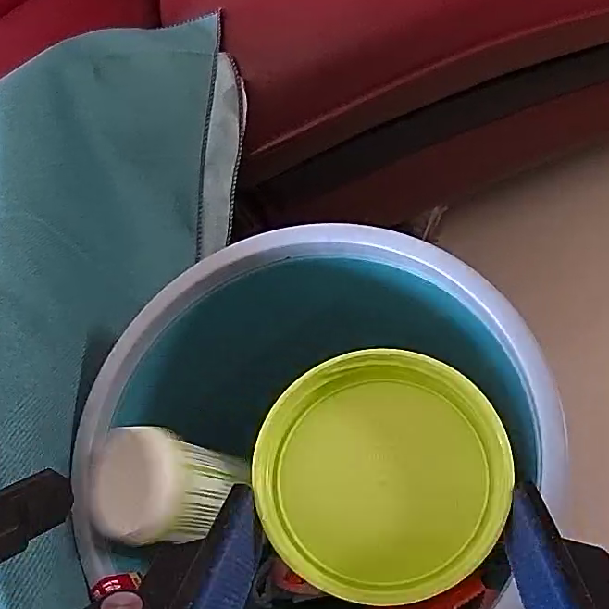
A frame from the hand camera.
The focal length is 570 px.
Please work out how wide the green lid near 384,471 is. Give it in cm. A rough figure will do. 6 centimeters
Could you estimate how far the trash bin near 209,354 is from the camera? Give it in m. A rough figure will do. 0.32 meters
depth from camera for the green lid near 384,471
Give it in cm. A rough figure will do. 12 centimeters
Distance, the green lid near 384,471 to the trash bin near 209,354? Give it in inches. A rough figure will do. 9 inches
